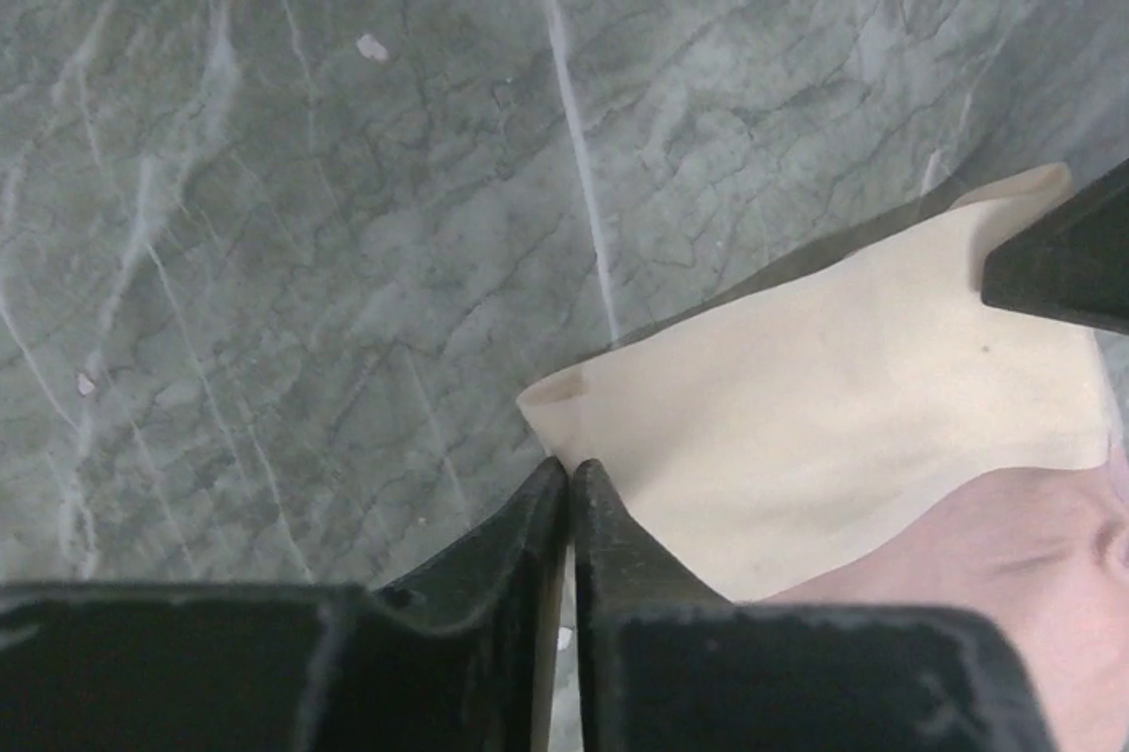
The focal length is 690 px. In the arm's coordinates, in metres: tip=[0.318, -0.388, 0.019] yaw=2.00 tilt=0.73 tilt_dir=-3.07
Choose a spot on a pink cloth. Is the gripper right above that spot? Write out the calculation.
Pink cloth: pixel (1029, 551)
Spot straight below the gripper: (566, 465)
Error right in the image ≈ 0.133 m
Error up in the image ≈ -0.036 m
Image right, in the arm's axes = (cos(yaw), sin(yaw)) = (cos(2.00), sin(2.00)) = (-0.416, 0.909)
Image up, in the arm's axes = (-sin(yaw), cos(yaw)) = (-0.909, -0.416)
Move = error right * image right + error up * image up = 0.133 * (-0.416, 0.909) + (-0.036) * (-0.909, -0.416) = (-0.023, 0.136) m
New position = tip + move = (0.318, -0.388) + (-0.023, 0.136) = (0.295, -0.252) m
Length of the move = sqrt((-0.023)^2 + 0.136^2) = 0.138 m
Lined up (within 0.02 m)? 0.138 >= 0.02, so no
